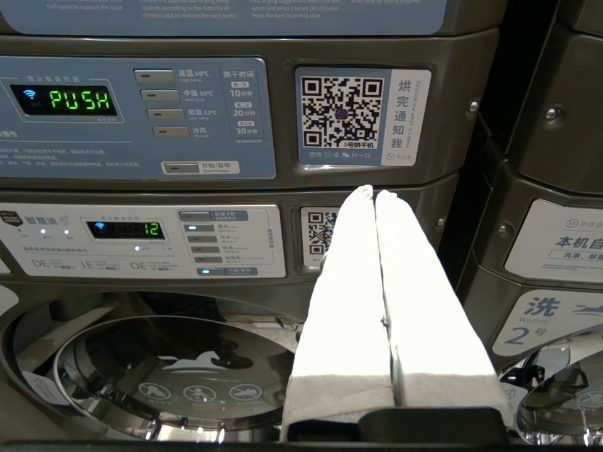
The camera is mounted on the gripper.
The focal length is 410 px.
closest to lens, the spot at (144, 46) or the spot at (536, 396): spot at (144, 46)
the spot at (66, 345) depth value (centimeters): 65.4
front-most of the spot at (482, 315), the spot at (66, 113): spot at (66, 113)
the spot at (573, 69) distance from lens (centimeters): 29.6
